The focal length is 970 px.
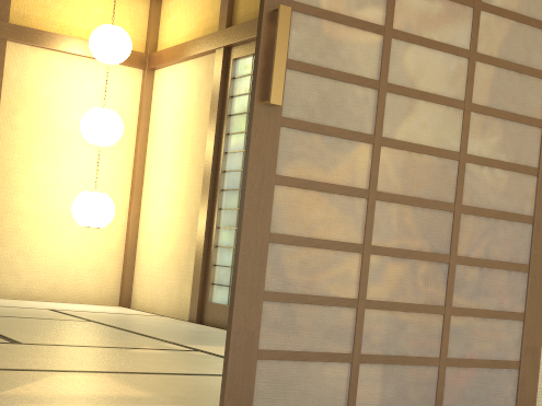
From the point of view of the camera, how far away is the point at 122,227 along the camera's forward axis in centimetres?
914

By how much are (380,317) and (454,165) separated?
607 mm

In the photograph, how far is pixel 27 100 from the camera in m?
8.73

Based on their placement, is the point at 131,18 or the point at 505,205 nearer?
the point at 505,205

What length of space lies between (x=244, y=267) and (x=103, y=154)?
6326 mm

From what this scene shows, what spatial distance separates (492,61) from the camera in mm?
3451

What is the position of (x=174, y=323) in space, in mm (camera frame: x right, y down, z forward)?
(-731, 919, 7424)

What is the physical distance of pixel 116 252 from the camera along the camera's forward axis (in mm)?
9112

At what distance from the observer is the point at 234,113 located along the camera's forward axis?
7768 millimetres

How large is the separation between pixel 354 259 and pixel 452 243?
0.42m

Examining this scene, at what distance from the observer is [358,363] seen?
315 cm

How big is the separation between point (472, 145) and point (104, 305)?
604cm

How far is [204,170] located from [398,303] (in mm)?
4861

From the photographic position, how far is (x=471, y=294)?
3.41 metres

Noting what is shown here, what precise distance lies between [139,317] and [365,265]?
4758 mm

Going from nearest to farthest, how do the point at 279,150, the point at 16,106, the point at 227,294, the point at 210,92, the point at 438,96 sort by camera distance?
the point at 279,150 → the point at 438,96 → the point at 227,294 → the point at 210,92 → the point at 16,106

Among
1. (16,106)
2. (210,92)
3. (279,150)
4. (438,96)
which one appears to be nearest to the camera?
(279,150)

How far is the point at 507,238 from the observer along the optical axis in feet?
11.5

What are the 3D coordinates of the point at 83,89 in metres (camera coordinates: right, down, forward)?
(-1.68, -1.02, 8.98)

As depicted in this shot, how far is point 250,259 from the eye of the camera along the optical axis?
9.68ft

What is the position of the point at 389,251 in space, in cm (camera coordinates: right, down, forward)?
(39, 16, 322)

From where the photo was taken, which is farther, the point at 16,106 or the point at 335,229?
the point at 16,106
